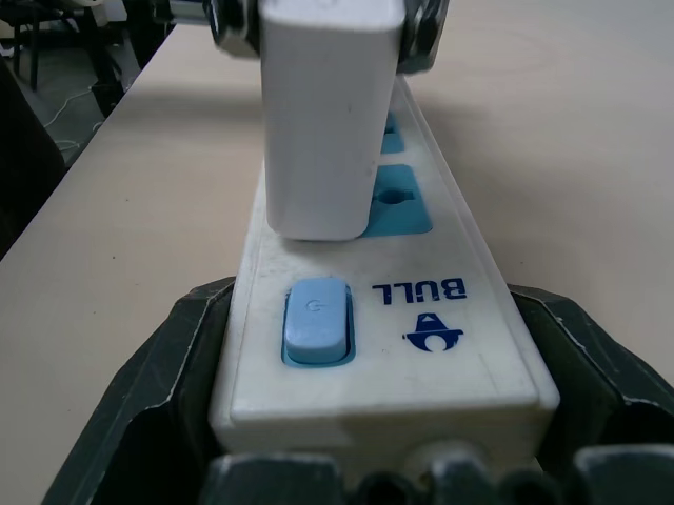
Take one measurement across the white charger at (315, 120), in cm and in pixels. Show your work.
Real size ≈ 2.1 cm
Edge pixels: (264, 120), (385, 120)
Size in pixels = 385 - 264 = 121 px
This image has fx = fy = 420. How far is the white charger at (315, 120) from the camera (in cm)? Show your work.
Depth = focal length × real size / size in pixels = 420 × 2.1 / 121 = 7.3 cm
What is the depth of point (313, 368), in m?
0.067
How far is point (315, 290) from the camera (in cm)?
7.5
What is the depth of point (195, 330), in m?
0.070
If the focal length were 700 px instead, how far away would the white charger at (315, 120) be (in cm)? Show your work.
Depth = focal length × real size / size in pixels = 700 × 2.1 / 121 = 12.1 cm
